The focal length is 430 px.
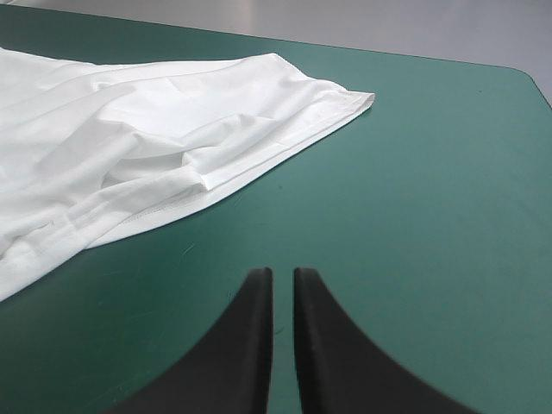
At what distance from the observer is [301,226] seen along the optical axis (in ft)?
1.227

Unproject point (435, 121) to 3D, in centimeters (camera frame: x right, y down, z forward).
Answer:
(20.3, -8.3, 53.9)

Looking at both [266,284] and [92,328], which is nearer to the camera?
[266,284]

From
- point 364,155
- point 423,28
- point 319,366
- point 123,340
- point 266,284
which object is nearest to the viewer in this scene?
point 319,366

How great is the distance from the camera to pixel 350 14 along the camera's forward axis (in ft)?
2.792

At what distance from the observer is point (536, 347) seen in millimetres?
300

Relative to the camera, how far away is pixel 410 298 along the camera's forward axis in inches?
12.73

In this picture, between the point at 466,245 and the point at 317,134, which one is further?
the point at 317,134

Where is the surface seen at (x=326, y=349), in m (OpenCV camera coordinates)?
(0.009, 0.030, 0.078)

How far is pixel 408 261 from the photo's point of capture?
351 mm

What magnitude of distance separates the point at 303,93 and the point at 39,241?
341mm

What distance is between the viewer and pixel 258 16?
0.802 metres

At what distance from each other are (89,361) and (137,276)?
2.68 inches

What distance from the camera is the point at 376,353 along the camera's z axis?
0.078 metres

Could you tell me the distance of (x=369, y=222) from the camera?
1.263 feet

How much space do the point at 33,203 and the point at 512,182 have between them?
0.462 meters

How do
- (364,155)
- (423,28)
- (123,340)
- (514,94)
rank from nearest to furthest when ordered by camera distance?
1. (123,340)
2. (364,155)
3. (514,94)
4. (423,28)

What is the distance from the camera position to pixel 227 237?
0.358 metres

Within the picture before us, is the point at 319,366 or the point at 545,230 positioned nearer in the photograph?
the point at 319,366

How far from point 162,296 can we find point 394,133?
331mm

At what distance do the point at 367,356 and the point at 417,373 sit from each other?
0.769 feet

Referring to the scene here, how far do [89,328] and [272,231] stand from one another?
15.6cm

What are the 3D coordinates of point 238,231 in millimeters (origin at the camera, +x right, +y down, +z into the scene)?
(-31, 38, 364)
